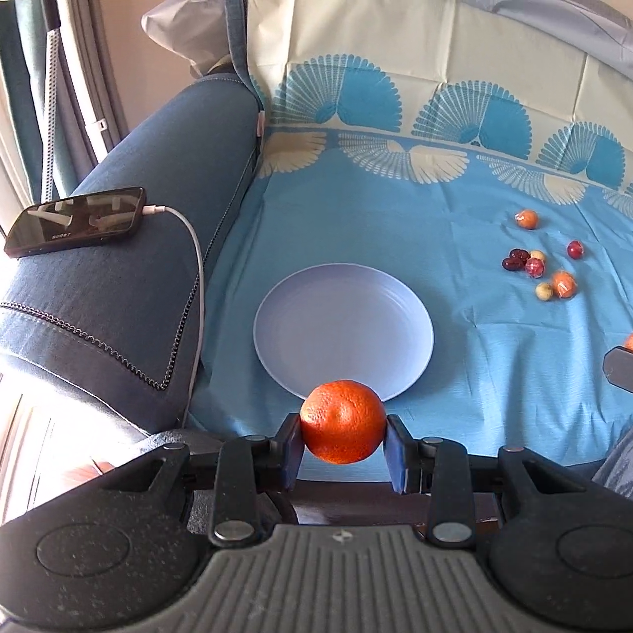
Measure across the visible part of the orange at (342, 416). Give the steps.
True span ~ 3.4 cm
Edges: (337, 380), (350, 463)
Apparent span = sqrt((350 - 337)**2 + (463 - 380)**2) = 84 px
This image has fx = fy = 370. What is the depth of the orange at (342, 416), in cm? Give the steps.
Depth = focal length * true span / apparent span = 370 * 3.4 / 84 = 15.0 cm
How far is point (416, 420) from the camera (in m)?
0.38
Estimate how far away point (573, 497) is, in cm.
6.4
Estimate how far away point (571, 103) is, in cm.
60.2
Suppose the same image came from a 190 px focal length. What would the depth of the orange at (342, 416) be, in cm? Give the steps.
Depth = focal length * true span / apparent span = 190 * 3.4 / 84 = 7.7 cm
